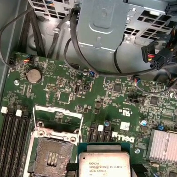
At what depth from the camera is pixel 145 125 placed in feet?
0.879

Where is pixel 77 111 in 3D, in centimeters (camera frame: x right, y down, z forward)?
(-1.6, 3.4, 26.7)

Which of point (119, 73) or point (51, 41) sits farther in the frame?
point (51, 41)

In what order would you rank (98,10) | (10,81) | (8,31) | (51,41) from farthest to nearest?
(51,41), (10,81), (8,31), (98,10)

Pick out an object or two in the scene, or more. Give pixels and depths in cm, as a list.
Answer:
- cpu cover (59, 108): 26.6 cm

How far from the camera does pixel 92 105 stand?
26.8 cm

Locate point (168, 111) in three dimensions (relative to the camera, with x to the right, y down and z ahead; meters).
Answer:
(0.121, 0.036, 0.271)

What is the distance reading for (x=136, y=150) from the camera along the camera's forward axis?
0.266 metres

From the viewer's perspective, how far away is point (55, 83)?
0.268 m

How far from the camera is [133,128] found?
26.9 centimetres

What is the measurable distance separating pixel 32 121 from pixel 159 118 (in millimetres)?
189

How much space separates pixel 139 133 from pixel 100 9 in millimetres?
180

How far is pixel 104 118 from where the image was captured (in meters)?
0.268

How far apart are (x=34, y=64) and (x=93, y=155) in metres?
0.173

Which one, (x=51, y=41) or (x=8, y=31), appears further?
(x=51, y=41)

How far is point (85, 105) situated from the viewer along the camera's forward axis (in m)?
0.268

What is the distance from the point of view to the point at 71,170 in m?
0.136

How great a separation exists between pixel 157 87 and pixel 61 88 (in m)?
0.144
